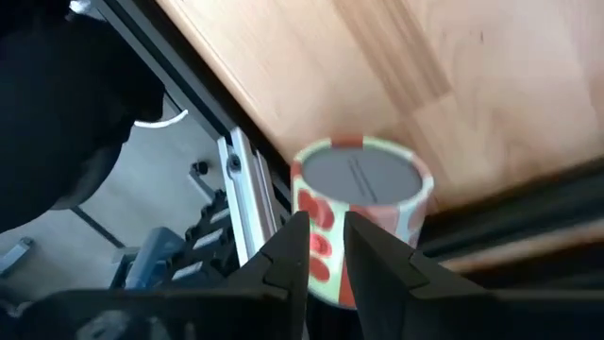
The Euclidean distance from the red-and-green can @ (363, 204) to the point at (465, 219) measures 3.4 inches.
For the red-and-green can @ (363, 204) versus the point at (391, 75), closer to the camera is the red-and-green can @ (363, 204).
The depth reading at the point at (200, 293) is 1.3 inches.
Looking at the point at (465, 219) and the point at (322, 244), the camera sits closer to the point at (322, 244).
